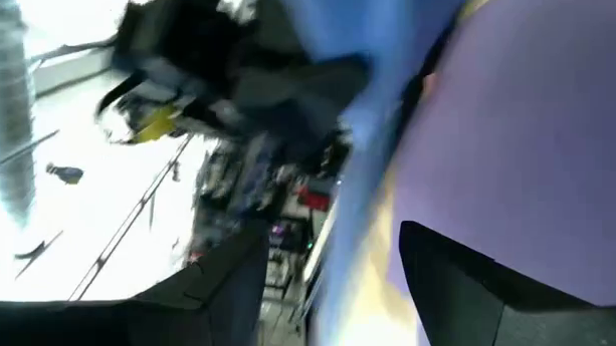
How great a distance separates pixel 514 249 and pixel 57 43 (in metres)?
3.679

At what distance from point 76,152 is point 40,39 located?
108.3cm

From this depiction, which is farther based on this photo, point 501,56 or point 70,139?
point 70,139

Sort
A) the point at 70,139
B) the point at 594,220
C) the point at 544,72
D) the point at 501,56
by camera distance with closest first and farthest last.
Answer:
1. the point at 594,220
2. the point at 544,72
3. the point at 501,56
4. the point at 70,139

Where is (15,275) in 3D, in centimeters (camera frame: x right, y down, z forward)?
(-249.6, 87.6, 272.5)

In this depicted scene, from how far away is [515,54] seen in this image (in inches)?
11.58

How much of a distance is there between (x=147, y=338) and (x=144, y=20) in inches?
8.27

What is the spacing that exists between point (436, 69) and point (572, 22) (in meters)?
0.193

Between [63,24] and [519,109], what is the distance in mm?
3659

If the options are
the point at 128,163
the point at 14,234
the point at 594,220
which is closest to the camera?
the point at 594,220

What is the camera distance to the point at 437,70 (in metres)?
0.429

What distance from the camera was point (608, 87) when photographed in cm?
20.6

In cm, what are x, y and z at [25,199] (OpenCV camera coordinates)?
(-231.7, 21.5, 262.8)

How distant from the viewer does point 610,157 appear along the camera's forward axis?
194mm

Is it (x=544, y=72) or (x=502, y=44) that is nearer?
(x=544, y=72)

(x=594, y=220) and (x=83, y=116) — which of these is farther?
(x=83, y=116)

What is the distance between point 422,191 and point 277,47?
27.9cm

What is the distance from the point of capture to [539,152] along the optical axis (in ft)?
0.799

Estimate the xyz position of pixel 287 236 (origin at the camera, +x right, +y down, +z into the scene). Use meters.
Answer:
(-0.240, 0.755, 3.873)

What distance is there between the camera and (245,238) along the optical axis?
9.0cm

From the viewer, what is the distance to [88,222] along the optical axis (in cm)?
348.8

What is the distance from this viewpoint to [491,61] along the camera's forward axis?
325 millimetres

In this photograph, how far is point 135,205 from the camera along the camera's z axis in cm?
402.0
